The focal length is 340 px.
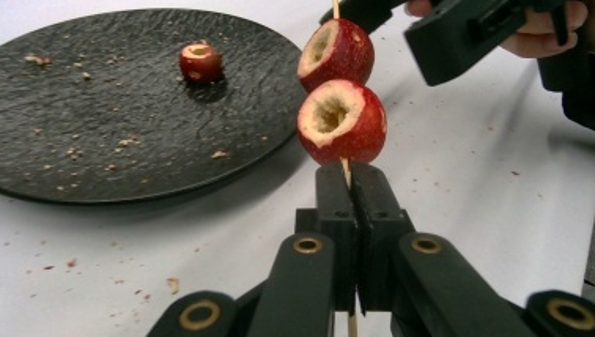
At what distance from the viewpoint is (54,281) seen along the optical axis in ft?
0.479

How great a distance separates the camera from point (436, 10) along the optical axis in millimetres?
133

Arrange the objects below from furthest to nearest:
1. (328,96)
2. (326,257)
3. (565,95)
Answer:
(565,95) → (328,96) → (326,257)

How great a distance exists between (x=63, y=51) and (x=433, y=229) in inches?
10.59

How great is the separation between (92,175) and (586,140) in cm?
31.5

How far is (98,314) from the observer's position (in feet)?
0.451

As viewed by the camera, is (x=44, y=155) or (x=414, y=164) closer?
(x=44, y=155)

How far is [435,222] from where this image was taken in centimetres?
17.8

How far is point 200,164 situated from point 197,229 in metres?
0.032

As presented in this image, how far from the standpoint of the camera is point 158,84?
23.7cm

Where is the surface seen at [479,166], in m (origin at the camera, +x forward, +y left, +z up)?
(0.211, -0.115, 0.002)

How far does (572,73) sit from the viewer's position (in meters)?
0.186

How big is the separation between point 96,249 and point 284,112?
0.119 meters

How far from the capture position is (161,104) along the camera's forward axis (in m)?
0.221

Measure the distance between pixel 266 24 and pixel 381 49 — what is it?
0.114 metres

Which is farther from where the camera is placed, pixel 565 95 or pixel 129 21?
pixel 129 21

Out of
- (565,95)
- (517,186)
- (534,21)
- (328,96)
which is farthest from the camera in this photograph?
(565,95)

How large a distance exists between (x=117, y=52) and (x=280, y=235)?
0.633 ft

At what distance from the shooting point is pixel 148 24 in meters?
0.279

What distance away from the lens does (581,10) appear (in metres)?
0.155

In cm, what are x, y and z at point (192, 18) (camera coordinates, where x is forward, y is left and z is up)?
(28.7, 8.6, 12.5)

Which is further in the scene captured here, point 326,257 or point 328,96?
point 328,96

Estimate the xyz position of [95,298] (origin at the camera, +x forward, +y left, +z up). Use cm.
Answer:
(14.2, 8.2, -5.3)
